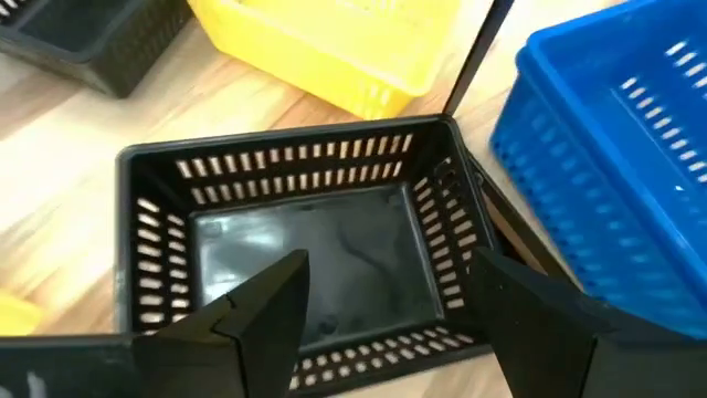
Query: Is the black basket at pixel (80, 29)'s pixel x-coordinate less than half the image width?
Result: yes
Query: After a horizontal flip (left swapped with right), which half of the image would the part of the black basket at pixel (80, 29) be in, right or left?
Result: right
